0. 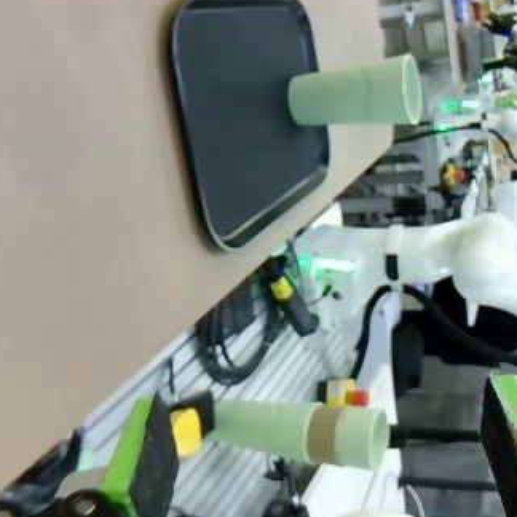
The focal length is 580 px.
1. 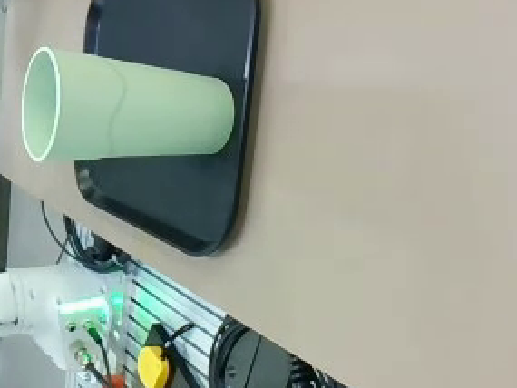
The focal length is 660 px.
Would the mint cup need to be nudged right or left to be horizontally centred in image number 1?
Right
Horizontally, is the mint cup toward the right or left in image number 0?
Right
